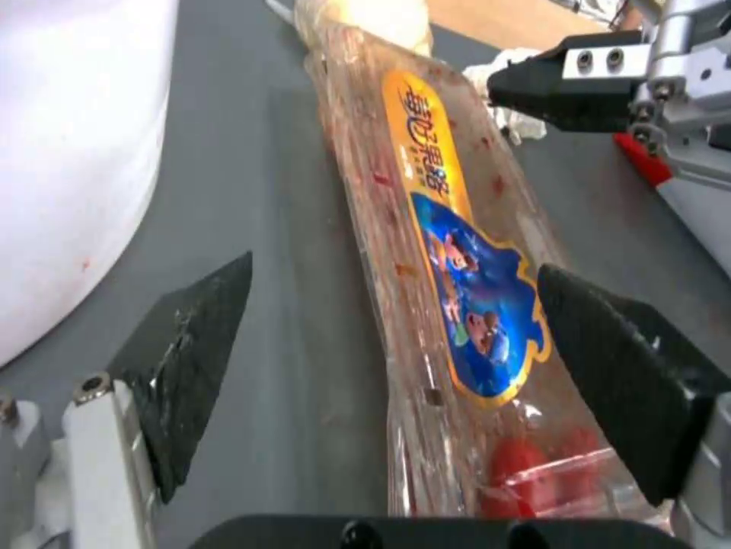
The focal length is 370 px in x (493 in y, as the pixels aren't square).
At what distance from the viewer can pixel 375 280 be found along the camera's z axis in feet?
0.38

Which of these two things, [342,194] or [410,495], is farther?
[342,194]

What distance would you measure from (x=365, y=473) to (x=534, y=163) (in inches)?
8.89

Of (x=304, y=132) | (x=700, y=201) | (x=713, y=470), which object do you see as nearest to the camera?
(x=713, y=470)

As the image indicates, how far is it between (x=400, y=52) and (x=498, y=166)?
6.2cm

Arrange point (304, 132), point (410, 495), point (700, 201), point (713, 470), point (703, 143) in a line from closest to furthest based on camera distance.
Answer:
point (713, 470) < point (410, 495) < point (703, 143) < point (304, 132) < point (700, 201)

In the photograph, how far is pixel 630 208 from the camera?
0.30 meters

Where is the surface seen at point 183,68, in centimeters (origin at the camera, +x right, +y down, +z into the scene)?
(-9.5, -8.2, 19.5)

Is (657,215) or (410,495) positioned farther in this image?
(657,215)

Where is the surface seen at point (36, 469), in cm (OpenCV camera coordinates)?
(-6.2, 2.7, 6.9)

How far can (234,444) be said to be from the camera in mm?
113

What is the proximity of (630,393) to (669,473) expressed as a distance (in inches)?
0.53

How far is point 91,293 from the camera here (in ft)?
0.39

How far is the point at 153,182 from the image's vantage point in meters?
0.14

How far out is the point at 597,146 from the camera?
342 millimetres

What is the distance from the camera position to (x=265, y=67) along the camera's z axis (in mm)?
221

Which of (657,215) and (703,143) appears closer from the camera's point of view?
(703,143)

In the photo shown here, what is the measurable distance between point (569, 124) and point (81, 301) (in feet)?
0.63

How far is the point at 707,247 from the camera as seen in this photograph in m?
0.30

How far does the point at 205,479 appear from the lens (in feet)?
0.35

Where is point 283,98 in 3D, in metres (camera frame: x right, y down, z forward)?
(-0.046, -0.075, 0.211)

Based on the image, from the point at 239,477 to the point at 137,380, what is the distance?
4.5cm

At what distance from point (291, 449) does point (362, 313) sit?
5.1 centimetres
